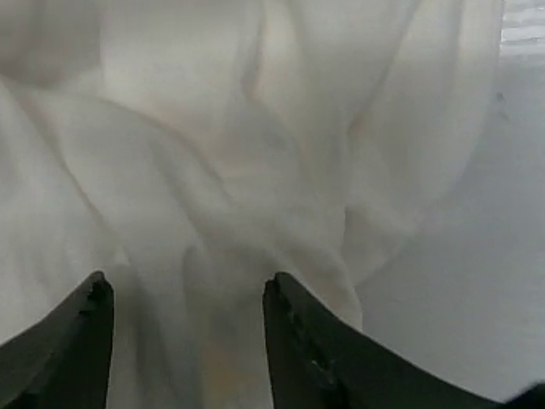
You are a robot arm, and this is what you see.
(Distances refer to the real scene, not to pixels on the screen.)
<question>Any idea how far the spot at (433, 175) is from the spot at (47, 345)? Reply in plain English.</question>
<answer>About 11.2 centimeters apart.</answer>
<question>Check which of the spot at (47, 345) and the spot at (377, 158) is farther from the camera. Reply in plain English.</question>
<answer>The spot at (377, 158) is the farther one.</answer>
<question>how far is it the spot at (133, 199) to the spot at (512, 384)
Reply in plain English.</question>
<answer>Straight line: 11.3 centimeters.</answer>
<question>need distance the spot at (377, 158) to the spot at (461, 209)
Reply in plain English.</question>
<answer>Somewhere around 2.5 centimeters.</answer>
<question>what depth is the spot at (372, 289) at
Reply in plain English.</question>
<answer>Depth: 18.1 centimeters.</answer>
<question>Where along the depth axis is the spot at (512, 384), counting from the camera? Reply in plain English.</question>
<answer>Estimated at 17.2 centimeters.</answer>
